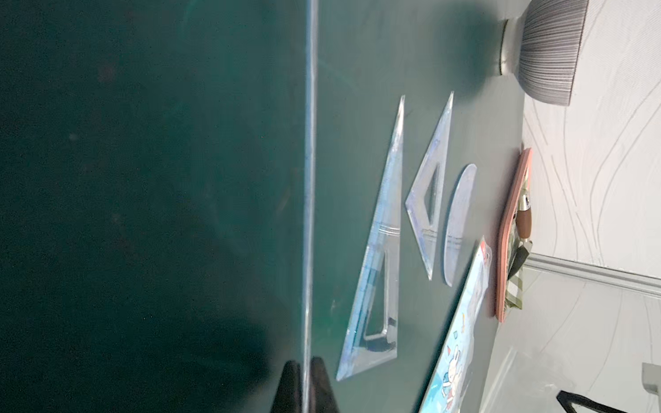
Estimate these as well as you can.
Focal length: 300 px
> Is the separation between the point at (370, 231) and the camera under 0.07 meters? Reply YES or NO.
NO
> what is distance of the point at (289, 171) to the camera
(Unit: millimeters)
88 millimeters
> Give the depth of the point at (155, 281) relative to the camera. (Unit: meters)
0.059 meters
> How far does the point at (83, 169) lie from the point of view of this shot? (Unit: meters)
0.046 meters
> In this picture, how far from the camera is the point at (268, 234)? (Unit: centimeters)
8.4 centimeters
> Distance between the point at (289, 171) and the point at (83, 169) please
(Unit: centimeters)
5.1 centimeters
